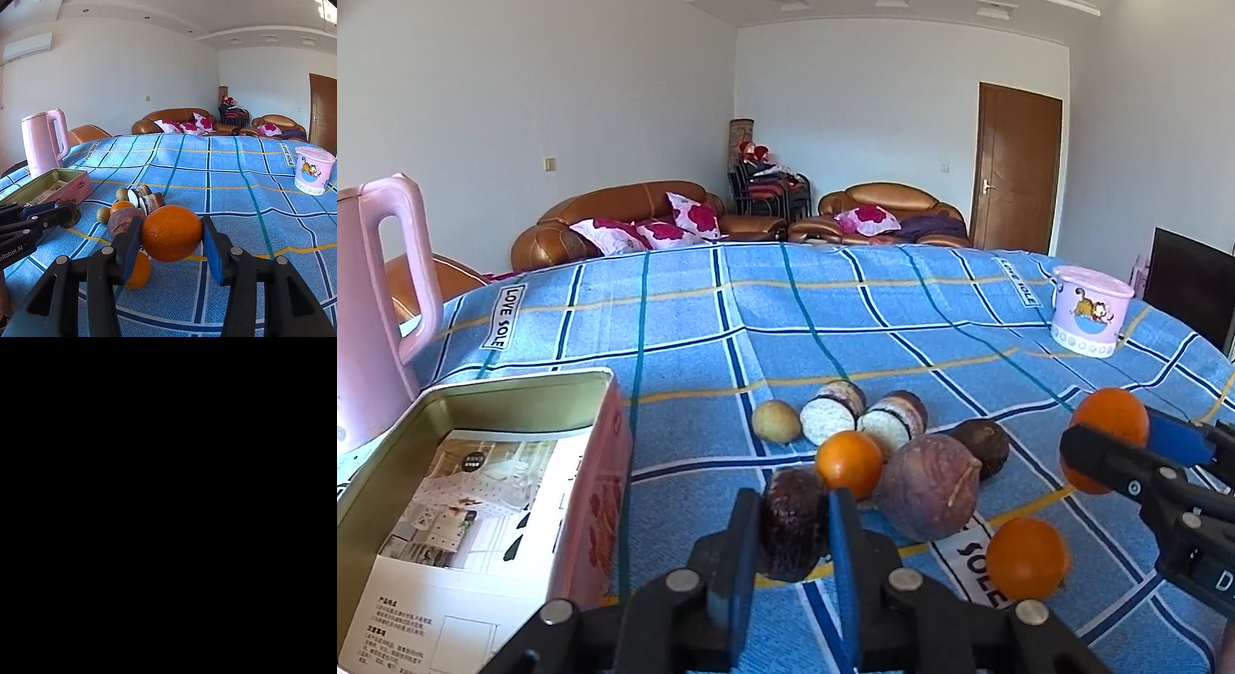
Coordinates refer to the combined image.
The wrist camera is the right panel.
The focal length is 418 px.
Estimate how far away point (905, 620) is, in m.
0.070
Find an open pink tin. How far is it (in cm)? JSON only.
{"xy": [466, 509], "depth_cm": 17.5}
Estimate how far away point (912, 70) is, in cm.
314.3
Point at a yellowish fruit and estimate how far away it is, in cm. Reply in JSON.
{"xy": [776, 421], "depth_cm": 23.6}
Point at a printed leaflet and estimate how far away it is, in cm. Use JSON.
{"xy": [459, 543], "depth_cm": 15.4}
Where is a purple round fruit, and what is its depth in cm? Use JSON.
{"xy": [930, 487], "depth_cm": 16.0}
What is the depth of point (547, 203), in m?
2.146
